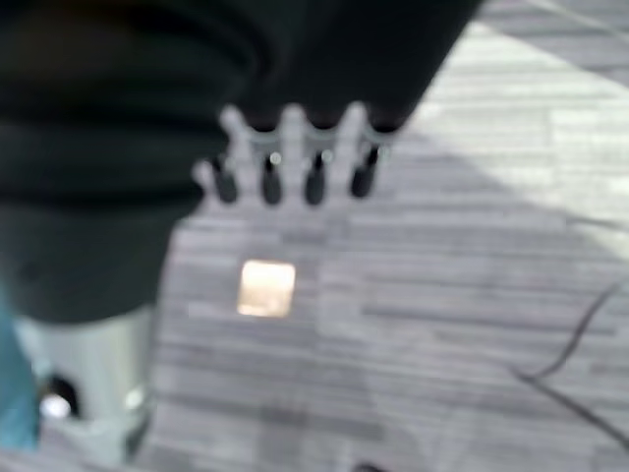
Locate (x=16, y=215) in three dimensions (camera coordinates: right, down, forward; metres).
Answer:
(-0.051, -0.006, 0.056)

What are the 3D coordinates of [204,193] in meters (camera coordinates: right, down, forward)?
(-0.022, -0.013, 0.071)

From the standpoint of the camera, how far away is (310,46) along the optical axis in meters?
0.064

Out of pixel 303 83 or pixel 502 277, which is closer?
pixel 303 83

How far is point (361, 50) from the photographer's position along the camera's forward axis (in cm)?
6.6

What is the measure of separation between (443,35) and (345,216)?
1.957 feet

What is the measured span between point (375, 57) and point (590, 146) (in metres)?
0.767

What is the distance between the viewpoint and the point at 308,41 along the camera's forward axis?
63 millimetres

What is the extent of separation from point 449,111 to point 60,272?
0.743 metres

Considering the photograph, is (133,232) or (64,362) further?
(64,362)

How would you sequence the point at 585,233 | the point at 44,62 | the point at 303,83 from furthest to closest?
the point at 585,233, the point at 303,83, the point at 44,62

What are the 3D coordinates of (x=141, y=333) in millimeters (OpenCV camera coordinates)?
(-50, 26, 99)

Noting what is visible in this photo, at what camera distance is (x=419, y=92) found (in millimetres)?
79

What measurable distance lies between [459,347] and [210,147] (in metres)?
0.618

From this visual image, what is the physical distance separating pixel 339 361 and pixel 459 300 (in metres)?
0.252

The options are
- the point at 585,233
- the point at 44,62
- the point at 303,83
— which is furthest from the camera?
the point at 585,233

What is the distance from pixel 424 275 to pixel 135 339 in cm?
58.3

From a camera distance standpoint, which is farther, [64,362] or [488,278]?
[488,278]

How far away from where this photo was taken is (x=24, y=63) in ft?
0.138

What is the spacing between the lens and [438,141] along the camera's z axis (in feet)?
2.107

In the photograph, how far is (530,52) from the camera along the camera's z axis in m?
0.636

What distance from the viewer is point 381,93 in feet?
0.258

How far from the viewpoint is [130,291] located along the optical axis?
8.1 centimetres
